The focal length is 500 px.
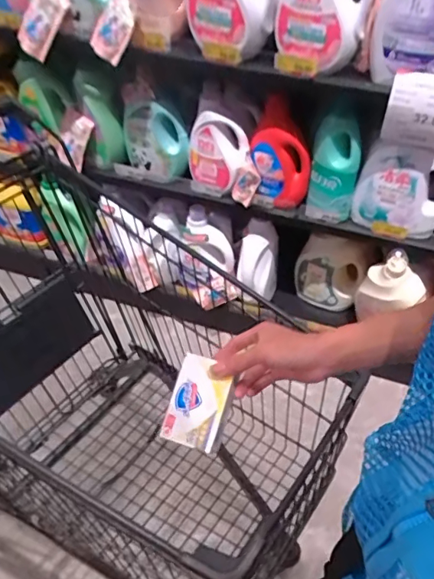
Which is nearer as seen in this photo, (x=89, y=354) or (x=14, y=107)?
(x=14, y=107)

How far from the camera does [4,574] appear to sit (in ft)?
4.36

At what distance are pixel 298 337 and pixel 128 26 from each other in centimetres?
95.0

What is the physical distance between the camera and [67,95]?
1455mm

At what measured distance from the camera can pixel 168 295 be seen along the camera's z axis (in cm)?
183.2

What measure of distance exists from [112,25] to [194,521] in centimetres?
101.9

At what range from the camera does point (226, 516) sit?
88.0 cm

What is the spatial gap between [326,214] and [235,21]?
0.56 m

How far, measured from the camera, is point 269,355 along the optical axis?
528mm

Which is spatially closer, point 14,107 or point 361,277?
point 14,107

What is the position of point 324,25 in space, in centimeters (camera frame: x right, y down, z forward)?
(23.8, -57.8, 109.5)

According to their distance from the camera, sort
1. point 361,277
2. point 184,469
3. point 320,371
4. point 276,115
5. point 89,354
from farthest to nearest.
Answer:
point 361,277, point 276,115, point 89,354, point 184,469, point 320,371

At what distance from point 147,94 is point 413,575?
1450mm

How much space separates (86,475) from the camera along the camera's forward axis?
99.2cm

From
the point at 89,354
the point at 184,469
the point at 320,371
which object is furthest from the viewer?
the point at 89,354

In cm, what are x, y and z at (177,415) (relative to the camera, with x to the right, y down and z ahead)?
(-4.3, 14.0, 55.0)

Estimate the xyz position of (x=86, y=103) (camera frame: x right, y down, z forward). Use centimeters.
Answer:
(-38.0, -54.4, 150.2)

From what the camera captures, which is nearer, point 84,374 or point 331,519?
point 84,374

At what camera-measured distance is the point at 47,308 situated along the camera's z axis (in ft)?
3.30

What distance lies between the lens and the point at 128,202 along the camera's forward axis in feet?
6.12

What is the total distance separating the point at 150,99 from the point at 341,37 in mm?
608

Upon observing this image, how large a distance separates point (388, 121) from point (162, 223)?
2.747ft

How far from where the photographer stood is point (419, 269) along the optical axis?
5.408ft
